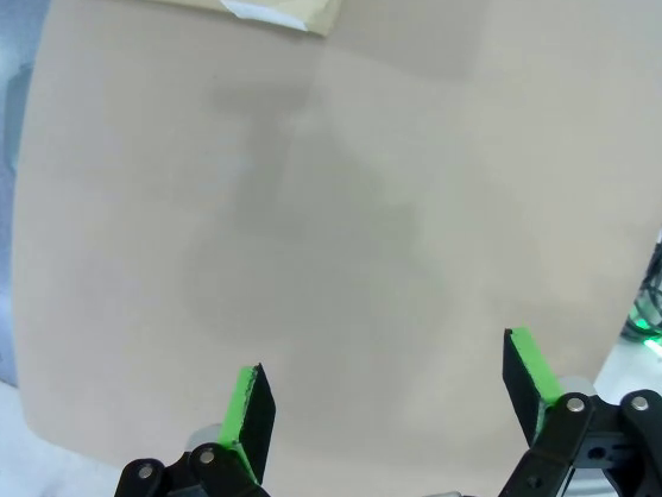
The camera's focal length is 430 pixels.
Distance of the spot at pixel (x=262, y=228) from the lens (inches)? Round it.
around 13 inches

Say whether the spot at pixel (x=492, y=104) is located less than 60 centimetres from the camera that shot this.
yes

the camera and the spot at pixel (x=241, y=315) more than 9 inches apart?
yes

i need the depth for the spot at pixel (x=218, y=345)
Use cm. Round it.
around 35 centimetres

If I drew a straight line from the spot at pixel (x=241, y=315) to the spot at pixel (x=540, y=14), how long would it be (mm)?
around 351 millimetres

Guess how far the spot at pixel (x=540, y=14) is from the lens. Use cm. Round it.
around 29 centimetres

